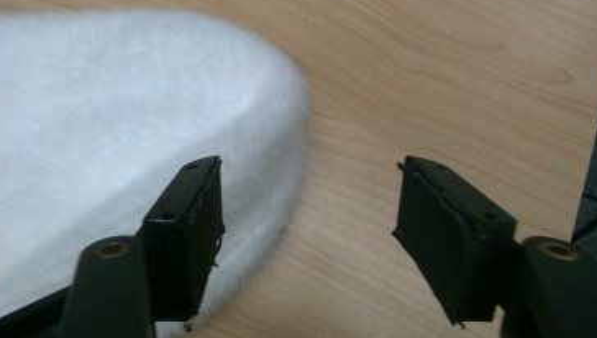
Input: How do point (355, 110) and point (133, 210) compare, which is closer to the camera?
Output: point (133, 210)
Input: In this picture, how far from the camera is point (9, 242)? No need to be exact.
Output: 14 cm
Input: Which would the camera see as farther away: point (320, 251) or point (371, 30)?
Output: point (371, 30)
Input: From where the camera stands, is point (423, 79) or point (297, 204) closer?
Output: point (297, 204)
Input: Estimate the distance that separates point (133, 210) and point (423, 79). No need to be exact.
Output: 17 cm
